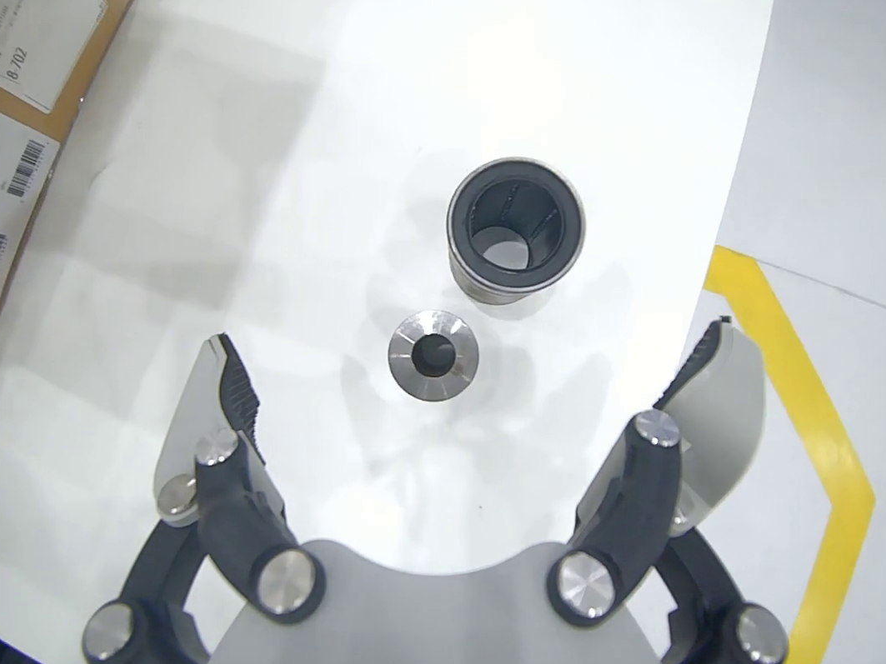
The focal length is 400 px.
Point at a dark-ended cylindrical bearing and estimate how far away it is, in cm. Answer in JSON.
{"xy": [518, 205], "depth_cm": 17.8}
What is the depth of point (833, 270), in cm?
84.3
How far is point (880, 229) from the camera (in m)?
0.84
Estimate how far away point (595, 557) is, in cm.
6.1
